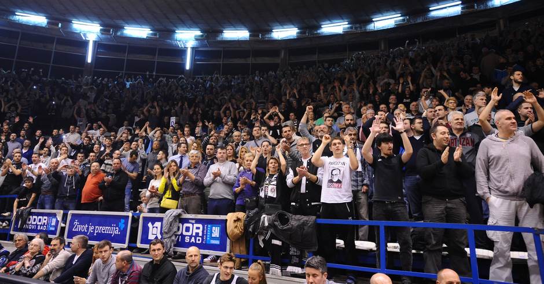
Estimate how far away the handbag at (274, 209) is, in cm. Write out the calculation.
Endpoints: (264, 209), (281, 209)
Physical size: about 24.8 cm
Size in pixels = 281 - 264 = 17 px
Focal length: about 360 px
Distance from the camera = focal length * physical size / size in pixels = 360 * 24.8 / 17 = 525.2 cm
